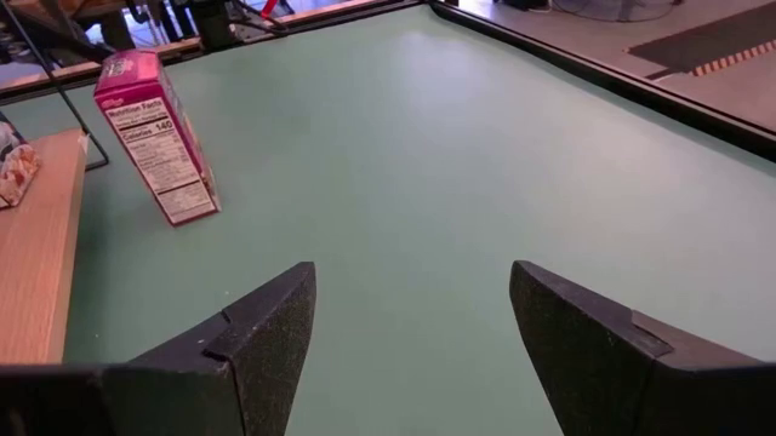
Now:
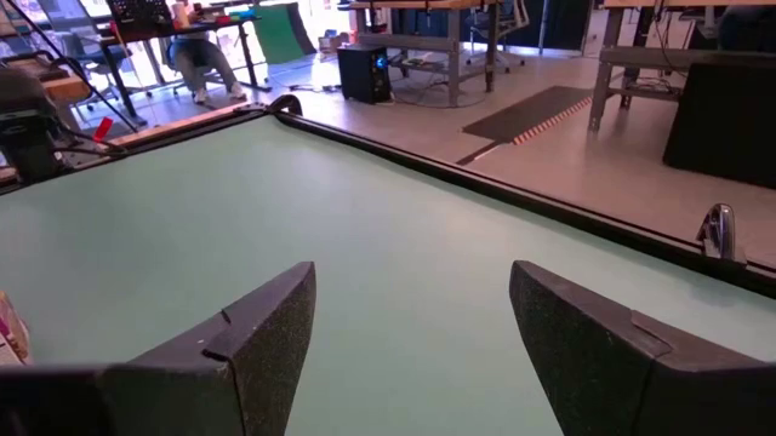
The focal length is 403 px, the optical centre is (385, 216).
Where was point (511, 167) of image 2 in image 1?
hidden
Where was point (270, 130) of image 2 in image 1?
[424, 20]
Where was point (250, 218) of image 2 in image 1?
[398, 108]
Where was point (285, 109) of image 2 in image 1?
[440, 0]
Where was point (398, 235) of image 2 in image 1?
[555, 148]
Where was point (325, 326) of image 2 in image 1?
[467, 224]
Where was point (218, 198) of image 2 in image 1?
[369, 84]
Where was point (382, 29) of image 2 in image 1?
out of view
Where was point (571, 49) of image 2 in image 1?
out of view
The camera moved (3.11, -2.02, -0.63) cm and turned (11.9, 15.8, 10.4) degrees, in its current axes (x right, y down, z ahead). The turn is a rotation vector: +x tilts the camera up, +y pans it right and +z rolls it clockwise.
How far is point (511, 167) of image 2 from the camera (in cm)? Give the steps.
Same point in image 1: hidden, so can't triangulate
Depth by eye ≈ 214.6 cm
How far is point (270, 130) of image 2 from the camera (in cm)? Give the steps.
Same point in image 1: (424, 20)
Lens distortion: small
With the camera's turn undone = (424, 20) rotated by (-11.9, -15.8, -10.4) degrees = (286, 119)
Parallax in x = 286 − 270 = 16 px
Pixels from centre = 286 − 385 = -99 px
Depth = (focal length × move right − pixels from centre × move ahead) / parallax = (403 × 3.11 − (-99) × (-0.63)) / 16 = (1253.33 − 62.37) / 16 = 1190.96 / 16 = 74.4 cm
